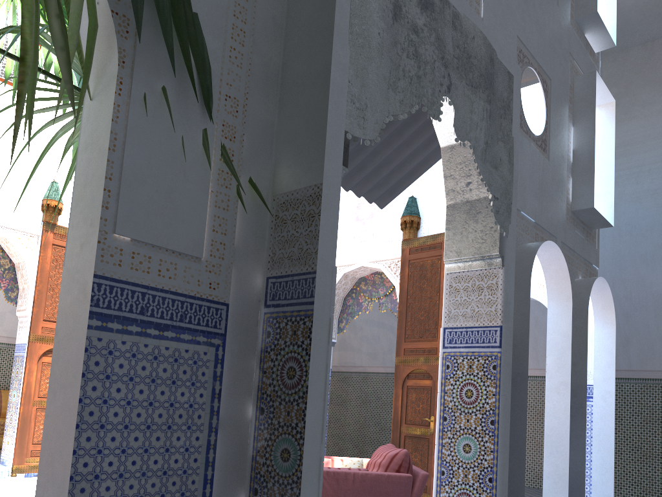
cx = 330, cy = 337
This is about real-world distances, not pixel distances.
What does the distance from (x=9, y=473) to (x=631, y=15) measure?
794cm

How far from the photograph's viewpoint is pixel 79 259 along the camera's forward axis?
122cm

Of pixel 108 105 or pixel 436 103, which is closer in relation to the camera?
pixel 108 105

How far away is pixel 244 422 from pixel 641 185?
6307 millimetres

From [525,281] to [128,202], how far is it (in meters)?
2.18

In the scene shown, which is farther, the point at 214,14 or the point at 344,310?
the point at 344,310

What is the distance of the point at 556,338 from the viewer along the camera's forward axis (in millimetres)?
3454

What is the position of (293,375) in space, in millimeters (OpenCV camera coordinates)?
(-107, 106, 1601)

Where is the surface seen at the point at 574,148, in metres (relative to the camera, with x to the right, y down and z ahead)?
(1.69, -1.32, 3.93)

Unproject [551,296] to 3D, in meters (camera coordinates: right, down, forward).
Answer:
(1.36, -0.26, 3.50)

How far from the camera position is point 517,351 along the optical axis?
293 cm

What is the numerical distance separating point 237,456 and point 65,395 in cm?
59

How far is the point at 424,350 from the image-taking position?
5.14 metres

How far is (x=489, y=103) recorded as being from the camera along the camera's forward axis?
226cm

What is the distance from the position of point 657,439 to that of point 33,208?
22.4 ft

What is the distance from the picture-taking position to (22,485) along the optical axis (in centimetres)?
509

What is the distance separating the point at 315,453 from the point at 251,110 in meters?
1.04

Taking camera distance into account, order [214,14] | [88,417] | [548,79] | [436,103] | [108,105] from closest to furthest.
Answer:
1. [108,105]
2. [88,417]
3. [214,14]
4. [436,103]
5. [548,79]

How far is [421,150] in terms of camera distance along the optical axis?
3.12m

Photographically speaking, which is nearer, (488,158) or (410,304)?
(488,158)

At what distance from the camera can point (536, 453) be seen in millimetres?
6735

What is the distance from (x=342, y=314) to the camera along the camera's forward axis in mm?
6337

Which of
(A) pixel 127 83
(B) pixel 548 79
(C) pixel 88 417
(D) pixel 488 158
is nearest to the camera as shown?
(C) pixel 88 417
